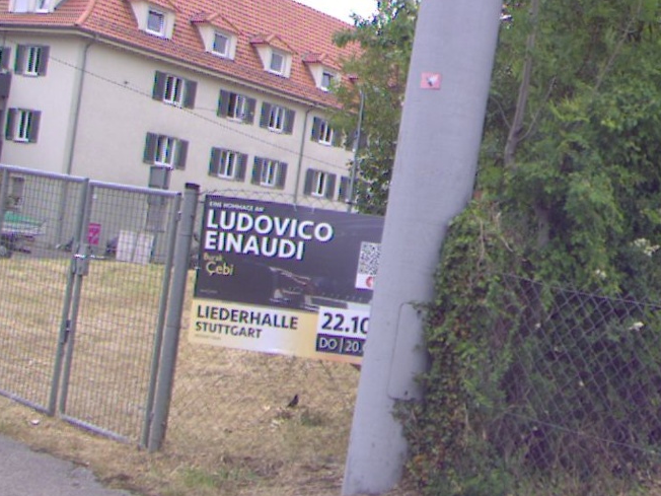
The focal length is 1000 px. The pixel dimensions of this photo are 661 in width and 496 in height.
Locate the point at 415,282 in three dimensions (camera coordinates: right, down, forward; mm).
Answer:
(400, 155, 4681)

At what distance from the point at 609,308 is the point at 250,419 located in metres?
3.32

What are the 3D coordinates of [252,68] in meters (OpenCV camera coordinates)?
(-3.77, -9.04, 54.99)

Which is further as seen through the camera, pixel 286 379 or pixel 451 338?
pixel 286 379

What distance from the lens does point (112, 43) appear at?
1872 inches

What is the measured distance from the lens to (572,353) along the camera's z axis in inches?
194

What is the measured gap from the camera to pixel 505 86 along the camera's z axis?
21.8 feet

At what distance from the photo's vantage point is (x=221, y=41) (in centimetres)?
5371

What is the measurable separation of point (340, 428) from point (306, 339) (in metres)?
1.37

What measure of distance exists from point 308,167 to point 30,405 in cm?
5095

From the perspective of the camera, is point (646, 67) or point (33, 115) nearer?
point (646, 67)

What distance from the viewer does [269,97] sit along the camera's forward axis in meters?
55.2

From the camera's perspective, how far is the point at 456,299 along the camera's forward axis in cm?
459

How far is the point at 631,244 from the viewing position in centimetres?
532

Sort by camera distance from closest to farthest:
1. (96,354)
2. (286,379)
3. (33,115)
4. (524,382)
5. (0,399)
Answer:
1. (524,382)
2. (0,399)
3. (286,379)
4. (96,354)
5. (33,115)

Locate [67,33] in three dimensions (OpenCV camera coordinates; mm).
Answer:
(-10815, -8772, 46739)

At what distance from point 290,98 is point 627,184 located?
5067cm

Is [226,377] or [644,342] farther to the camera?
[226,377]

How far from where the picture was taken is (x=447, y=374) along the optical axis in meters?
4.62

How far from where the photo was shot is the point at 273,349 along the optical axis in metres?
5.95

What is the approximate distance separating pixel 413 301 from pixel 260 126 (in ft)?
167

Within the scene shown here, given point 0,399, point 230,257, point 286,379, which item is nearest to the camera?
point 230,257

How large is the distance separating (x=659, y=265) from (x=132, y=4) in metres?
47.3
